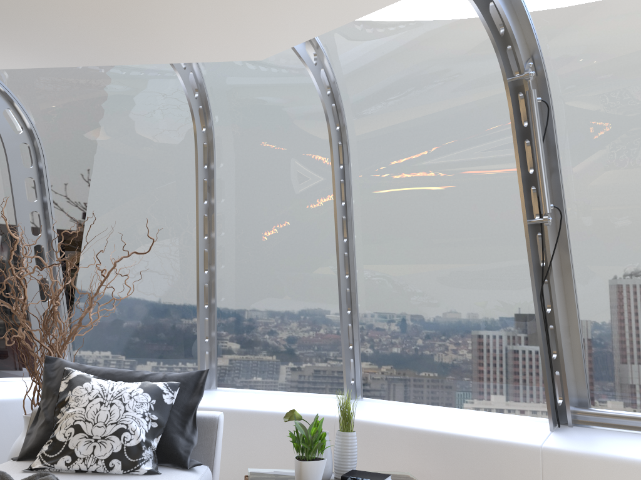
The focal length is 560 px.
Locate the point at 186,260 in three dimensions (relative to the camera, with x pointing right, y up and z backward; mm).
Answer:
(-1175, -183, -4857)

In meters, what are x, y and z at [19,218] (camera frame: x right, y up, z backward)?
(-2.59, 0.19, -4.77)

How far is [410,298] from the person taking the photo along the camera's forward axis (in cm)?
431

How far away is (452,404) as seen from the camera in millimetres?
4171

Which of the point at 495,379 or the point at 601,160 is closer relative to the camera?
the point at 601,160

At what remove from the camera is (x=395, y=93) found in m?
4.08

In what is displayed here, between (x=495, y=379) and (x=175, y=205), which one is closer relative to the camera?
(x=495, y=379)

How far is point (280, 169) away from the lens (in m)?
4.66

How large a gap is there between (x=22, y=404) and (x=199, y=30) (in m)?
3.23

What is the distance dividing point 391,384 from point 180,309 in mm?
1940

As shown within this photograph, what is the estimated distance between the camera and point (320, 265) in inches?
184

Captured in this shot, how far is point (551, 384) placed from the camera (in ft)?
11.2

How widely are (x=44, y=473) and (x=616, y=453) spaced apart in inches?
113

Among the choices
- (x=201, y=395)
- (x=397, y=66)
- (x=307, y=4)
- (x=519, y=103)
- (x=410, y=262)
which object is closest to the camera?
(x=307, y=4)

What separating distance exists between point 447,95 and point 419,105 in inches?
9.1

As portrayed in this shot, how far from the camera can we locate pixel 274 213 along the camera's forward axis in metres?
4.70

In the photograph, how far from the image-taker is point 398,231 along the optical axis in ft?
14.1

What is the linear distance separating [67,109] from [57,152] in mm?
420

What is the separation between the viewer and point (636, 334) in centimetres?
333

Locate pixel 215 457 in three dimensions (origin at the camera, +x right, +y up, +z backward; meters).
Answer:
(-0.64, -1.33, -3.38)

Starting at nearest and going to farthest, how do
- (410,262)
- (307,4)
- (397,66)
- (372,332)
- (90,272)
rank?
(307,4)
(397,66)
(410,262)
(372,332)
(90,272)

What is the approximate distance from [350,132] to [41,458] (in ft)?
10.1

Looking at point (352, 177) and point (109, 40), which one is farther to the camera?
point (352, 177)
